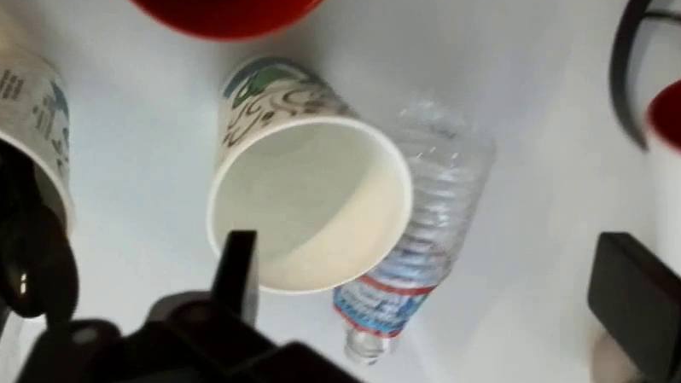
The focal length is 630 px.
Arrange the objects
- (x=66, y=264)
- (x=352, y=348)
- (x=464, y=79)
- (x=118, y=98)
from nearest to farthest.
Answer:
(x=66, y=264) → (x=118, y=98) → (x=464, y=79) → (x=352, y=348)

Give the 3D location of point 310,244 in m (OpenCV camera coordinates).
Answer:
(-0.015, 0.026, 0.304)

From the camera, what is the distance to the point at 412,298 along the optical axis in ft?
1.283

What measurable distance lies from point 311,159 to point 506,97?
0.446ft

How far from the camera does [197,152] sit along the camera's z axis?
36.4 cm

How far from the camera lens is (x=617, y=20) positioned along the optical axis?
0.388 metres

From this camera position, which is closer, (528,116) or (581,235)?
(528,116)

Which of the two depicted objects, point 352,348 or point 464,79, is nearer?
point 464,79

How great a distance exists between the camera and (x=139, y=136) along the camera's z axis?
0.349 m

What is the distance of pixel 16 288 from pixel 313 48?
0.196 m

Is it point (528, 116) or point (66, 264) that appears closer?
point (66, 264)

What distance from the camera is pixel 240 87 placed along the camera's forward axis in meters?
0.310

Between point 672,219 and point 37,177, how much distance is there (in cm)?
29.1

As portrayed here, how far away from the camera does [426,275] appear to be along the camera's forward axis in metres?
0.381

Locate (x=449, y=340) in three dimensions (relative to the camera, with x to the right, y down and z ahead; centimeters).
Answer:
(8.6, 11.9, 50.6)

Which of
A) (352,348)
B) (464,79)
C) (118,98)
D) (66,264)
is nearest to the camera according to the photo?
(66,264)

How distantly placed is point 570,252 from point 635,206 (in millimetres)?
57

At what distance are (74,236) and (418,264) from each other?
208 mm

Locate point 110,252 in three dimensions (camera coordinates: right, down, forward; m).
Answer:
(-0.144, 0.039, 0.385)

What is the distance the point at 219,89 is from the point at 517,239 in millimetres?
248

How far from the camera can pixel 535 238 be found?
47.0 cm

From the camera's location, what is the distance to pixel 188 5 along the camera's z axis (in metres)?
0.244

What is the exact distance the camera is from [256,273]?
0.148 m
